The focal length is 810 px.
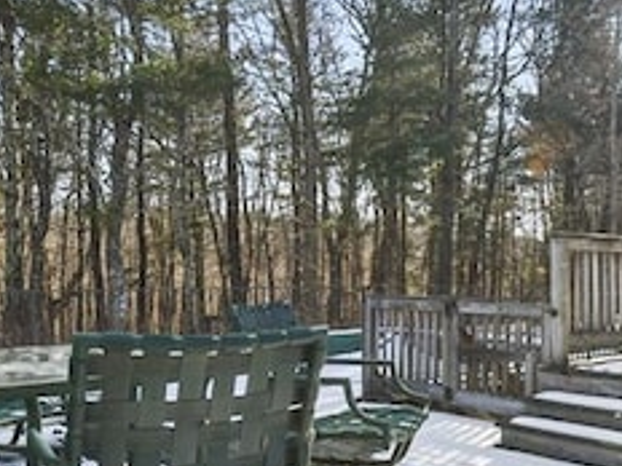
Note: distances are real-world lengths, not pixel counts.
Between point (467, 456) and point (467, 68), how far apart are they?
10106 millimetres

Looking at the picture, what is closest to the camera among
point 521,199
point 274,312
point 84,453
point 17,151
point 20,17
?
point 84,453

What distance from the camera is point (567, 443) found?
4.93m

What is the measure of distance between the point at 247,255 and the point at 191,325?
3.26 metres

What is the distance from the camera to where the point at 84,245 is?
17213 millimetres

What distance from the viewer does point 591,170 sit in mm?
14177

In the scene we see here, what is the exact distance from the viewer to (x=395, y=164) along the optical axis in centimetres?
1348

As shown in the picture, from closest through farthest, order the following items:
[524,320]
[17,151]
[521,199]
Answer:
[524,320] → [17,151] → [521,199]

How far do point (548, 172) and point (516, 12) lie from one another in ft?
10.2

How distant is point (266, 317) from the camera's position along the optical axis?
4.65 metres

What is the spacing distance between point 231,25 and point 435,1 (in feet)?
11.2

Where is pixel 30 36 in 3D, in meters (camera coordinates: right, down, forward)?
(-3.30, -2.40, 11.00)

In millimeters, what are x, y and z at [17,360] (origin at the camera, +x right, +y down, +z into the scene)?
(-1096, 500, 3430)

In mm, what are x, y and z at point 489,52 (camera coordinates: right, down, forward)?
(3413, -3433, 15218)

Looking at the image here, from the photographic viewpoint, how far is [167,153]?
521 inches

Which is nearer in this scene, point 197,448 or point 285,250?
point 197,448

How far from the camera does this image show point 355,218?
47.9 feet

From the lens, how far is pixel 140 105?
11.1m

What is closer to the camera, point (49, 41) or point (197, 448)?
point (197, 448)

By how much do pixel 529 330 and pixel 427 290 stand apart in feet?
35.3

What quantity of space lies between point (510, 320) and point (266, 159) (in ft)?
36.7

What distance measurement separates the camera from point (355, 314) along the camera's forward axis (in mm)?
15905

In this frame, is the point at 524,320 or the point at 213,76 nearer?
the point at 524,320
